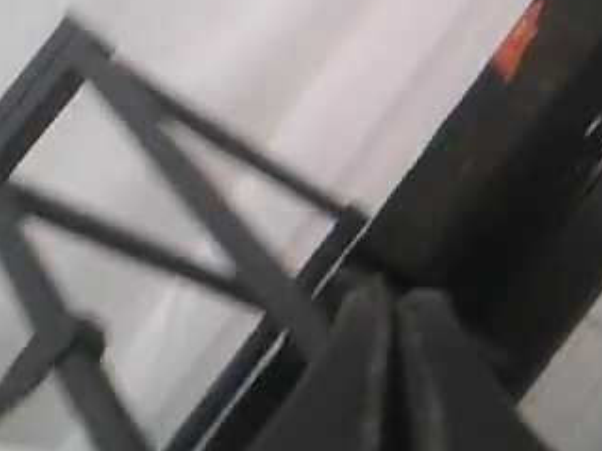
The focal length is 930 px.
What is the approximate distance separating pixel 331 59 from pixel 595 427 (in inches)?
59.60

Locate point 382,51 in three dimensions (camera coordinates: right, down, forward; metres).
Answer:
(0.082, -0.176, 0.930)

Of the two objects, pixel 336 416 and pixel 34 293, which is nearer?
pixel 336 416

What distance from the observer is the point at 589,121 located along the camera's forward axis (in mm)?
2312

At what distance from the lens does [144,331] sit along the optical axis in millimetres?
1065

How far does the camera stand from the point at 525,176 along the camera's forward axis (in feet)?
7.549

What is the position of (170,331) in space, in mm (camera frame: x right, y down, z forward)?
(-145, 116, 1088)

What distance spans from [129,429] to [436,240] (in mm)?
2023

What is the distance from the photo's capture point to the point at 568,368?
2.061 m

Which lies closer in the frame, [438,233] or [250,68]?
[250,68]

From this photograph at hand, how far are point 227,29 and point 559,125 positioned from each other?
63.69 inches

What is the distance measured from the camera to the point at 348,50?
906 millimetres

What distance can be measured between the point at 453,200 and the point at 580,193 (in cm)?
35.7

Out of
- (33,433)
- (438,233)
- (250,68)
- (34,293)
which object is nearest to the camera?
(34,293)

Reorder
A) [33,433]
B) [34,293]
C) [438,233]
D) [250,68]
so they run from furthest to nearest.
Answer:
[438,233] → [33,433] → [250,68] → [34,293]

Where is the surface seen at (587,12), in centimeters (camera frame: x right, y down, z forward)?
(70.3, -52.0, 219.3)

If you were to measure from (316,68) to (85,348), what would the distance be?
0.626m

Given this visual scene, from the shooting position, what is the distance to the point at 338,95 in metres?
0.923

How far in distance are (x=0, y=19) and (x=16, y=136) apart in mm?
394

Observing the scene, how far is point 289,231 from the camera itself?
35.68 inches

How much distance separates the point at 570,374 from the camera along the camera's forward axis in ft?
6.779

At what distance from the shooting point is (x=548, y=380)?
204.7 centimetres

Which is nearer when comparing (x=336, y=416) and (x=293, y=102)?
(x=336, y=416)
